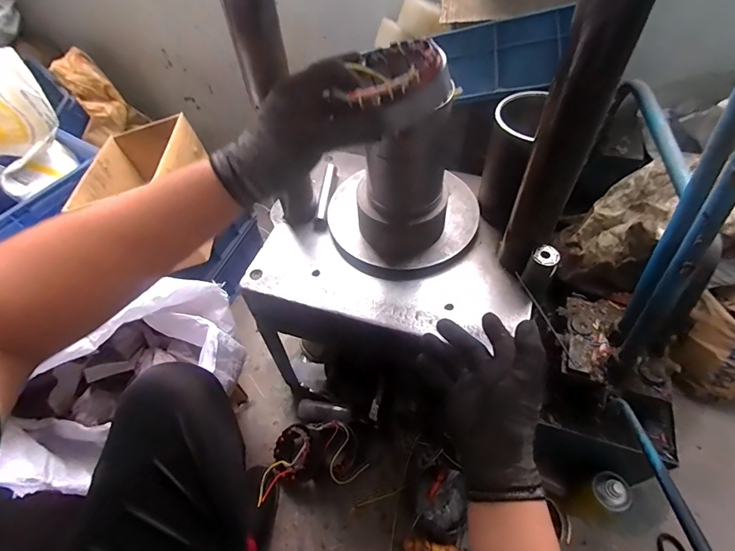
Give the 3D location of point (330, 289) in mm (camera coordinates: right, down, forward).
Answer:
(-60, 22, 669)

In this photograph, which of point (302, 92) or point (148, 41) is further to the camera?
point (148, 41)

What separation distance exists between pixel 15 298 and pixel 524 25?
75.9 cm

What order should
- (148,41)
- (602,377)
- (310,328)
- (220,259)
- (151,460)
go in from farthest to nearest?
(148,41), (220,259), (310,328), (602,377), (151,460)

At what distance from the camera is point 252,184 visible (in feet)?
1.228

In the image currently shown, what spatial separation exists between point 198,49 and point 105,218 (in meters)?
1.121

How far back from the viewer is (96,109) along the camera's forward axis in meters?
1.168

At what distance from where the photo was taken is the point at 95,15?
1273 mm

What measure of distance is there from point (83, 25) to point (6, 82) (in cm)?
63.2

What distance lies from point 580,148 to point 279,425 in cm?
84.0

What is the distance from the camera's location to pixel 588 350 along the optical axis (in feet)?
2.195

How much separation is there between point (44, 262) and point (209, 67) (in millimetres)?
1150

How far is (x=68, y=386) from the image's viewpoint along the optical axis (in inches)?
27.58

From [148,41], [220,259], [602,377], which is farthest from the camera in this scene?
[148,41]

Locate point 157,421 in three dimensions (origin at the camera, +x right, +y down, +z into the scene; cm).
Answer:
(-25.3, 17.5, 49.7)

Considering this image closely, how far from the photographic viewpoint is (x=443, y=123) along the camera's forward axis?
547 millimetres

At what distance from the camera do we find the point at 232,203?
0.388 m

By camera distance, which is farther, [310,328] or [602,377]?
[310,328]

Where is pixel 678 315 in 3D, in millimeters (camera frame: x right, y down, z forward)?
(452, 58, 599)

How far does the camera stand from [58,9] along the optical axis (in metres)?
1.283

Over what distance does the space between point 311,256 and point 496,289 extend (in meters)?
0.325

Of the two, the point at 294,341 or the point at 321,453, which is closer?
the point at 321,453

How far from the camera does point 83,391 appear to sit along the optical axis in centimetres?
71.4
